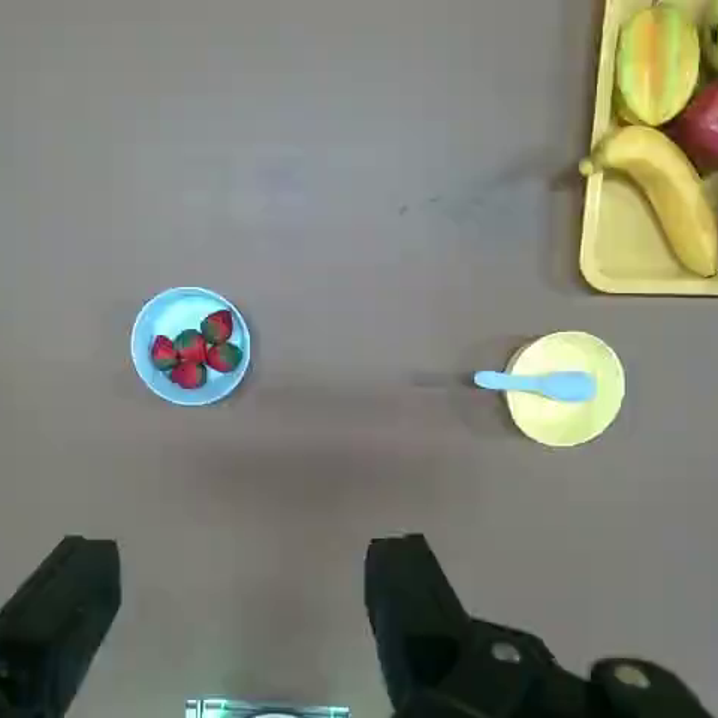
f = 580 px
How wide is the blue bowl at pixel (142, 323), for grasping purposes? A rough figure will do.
12 centimetres

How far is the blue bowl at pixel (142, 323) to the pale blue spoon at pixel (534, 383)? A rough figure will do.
40 centimetres

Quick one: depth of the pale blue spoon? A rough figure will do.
59 centimetres

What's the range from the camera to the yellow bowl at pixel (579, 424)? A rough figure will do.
60 centimetres

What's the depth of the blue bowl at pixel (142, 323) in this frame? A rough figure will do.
58 centimetres

